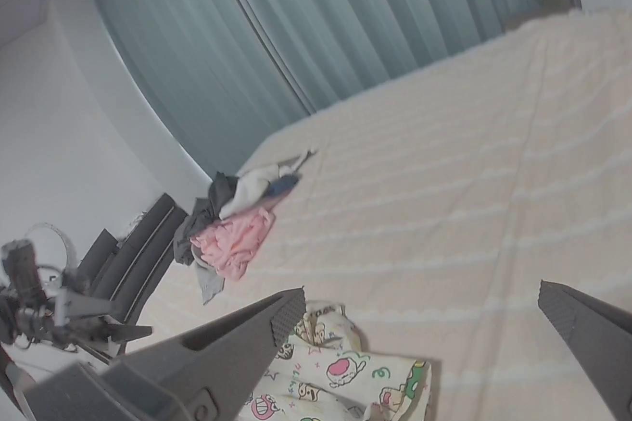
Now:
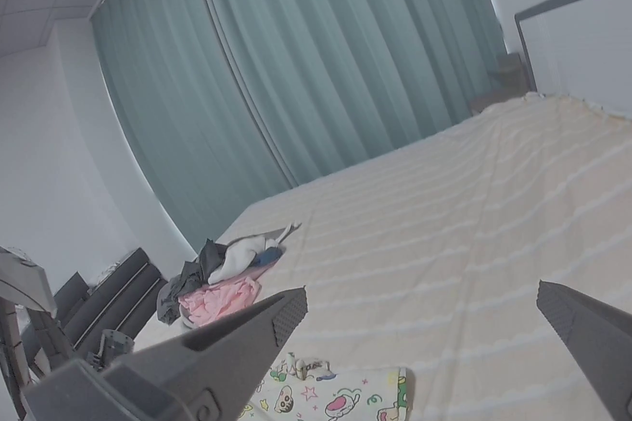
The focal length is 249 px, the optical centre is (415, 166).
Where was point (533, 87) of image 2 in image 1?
[577, 4]
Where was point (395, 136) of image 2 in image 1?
[419, 55]
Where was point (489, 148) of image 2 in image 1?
[533, 61]
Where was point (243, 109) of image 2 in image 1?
[254, 38]
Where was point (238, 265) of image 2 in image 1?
[250, 196]
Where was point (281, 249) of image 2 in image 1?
[296, 176]
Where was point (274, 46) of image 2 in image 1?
out of view
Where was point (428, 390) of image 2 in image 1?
[467, 351]
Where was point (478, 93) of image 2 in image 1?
[513, 11]
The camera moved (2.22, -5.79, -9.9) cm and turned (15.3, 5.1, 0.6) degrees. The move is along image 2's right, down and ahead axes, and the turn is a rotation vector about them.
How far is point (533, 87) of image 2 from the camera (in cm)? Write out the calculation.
Same point in image 1: (577, 4)
Lens distortion: too large to triangulate
Estimated depth: about 125.9 cm
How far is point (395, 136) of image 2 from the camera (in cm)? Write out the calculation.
Same point in image 1: (419, 55)
Lens distortion: small
Corrected for the turn = (419, 55) rotated by (-15.3, -5.1, -0.6) degrees = (396, 128)
Shift in y = 128 - 136 = -8 px, too small to triangulate
Estimated depth: about 166.1 cm
